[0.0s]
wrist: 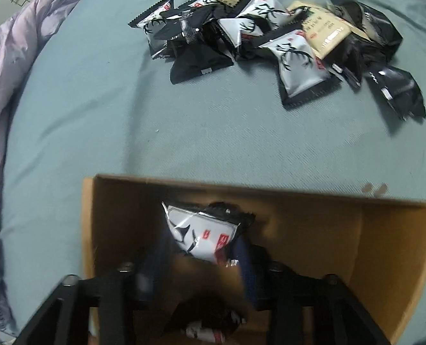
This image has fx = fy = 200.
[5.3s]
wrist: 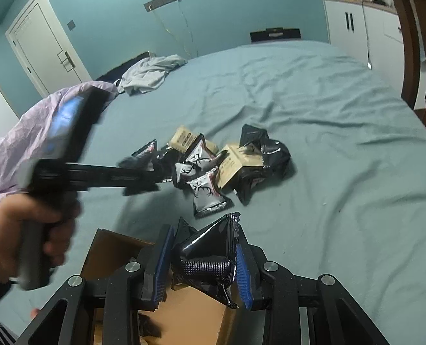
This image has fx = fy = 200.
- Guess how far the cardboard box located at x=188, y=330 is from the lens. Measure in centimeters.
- 17.4 cm
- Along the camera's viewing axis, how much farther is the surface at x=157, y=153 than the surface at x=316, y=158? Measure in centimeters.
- 6.0 cm
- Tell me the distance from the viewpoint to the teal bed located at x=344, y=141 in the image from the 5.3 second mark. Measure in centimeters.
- 27.8 cm
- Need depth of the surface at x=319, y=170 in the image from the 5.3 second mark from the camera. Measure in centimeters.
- 26.2 cm
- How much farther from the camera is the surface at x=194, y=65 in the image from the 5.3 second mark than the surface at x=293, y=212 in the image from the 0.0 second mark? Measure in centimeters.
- 63.1 cm
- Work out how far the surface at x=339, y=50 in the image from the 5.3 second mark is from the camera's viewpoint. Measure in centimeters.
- 55.7 cm
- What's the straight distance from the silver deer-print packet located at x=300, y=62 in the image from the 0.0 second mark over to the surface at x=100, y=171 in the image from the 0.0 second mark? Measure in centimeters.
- 20.2 cm
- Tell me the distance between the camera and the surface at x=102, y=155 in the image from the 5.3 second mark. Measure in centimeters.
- 46.9 cm
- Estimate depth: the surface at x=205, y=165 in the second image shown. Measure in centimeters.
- 29.5 cm
